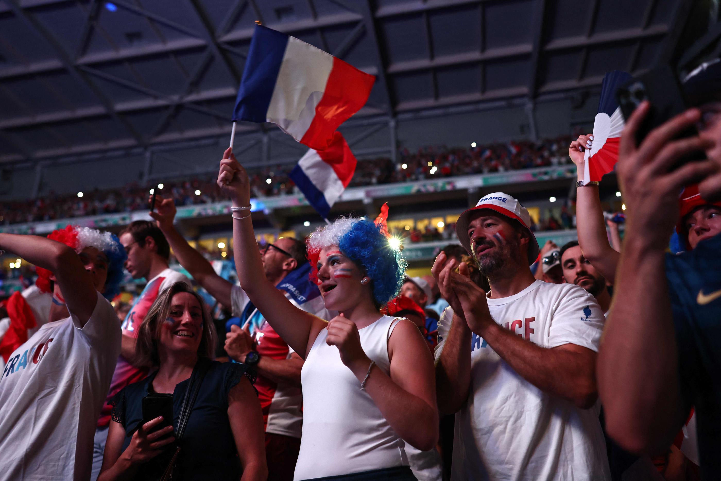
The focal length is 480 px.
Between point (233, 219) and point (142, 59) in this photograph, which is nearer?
point (233, 219)

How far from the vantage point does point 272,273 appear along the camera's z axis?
10.9 ft

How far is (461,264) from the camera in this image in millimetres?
1888

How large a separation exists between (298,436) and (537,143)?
60.0ft

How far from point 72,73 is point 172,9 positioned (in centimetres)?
528

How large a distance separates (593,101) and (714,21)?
2061 cm

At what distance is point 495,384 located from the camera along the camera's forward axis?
1.77 metres

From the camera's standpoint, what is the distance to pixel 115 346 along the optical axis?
2318 mm

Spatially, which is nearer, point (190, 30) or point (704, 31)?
point (704, 31)

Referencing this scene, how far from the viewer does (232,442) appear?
6.73 ft

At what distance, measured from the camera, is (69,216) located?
20094 mm

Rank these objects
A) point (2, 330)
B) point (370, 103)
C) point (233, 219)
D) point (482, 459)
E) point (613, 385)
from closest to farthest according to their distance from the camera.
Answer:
point (613, 385), point (482, 459), point (233, 219), point (2, 330), point (370, 103)

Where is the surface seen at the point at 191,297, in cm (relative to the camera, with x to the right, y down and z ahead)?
(-86, 29, 246)

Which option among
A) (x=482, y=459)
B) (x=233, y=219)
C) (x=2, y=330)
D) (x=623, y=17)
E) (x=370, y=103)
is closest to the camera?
(x=482, y=459)

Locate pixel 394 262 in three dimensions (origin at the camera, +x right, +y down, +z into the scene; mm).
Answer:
(144, 95, 2049)

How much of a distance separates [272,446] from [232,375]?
0.60m

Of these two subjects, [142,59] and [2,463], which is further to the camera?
[142,59]

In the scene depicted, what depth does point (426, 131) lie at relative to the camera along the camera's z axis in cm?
2038

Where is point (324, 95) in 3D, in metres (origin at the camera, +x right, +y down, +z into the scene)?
(-0.22, -0.88, 2.91)

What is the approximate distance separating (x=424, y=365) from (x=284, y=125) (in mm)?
1748

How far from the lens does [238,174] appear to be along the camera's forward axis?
83.0 inches

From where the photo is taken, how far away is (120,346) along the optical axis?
2.36 meters

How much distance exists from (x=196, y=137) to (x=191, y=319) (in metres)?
20.7
